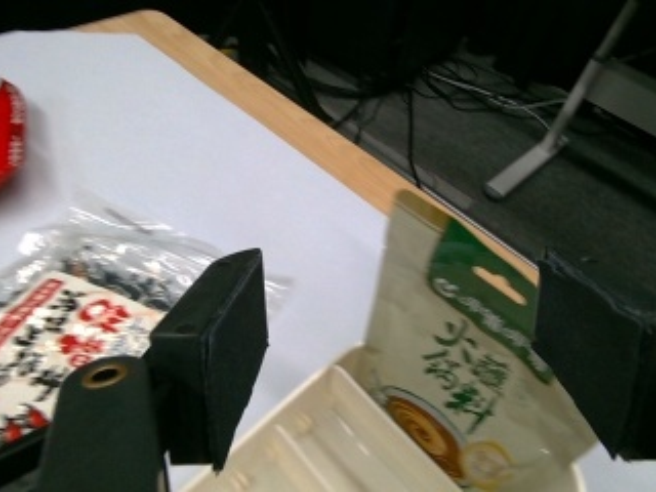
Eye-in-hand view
In this image, the depth of pixel (341, 126) is roughly 163.0 cm.
The distance from the camera to pixel (27, 343) is 29.4 cm.
The Euclidean distance from pixel (341, 126) to pixel (27, 343) measures 144.6 cm.
The straight-line distance between pixel (642, 263) and pixel (355, 48) is 124.0 cm.
